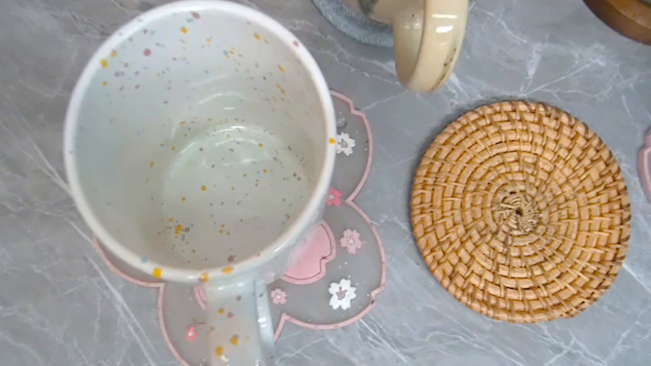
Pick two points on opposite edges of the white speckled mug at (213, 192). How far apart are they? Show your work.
Physical size: about 8.6 cm
Edge pixels: (62, 145), (314, 224)
Size in pixels = sqrt((314 - 62)^2 + (224 - 145)^2) = 264 px
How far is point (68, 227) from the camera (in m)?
0.252
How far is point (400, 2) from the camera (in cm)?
20.0
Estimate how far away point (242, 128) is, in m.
0.244
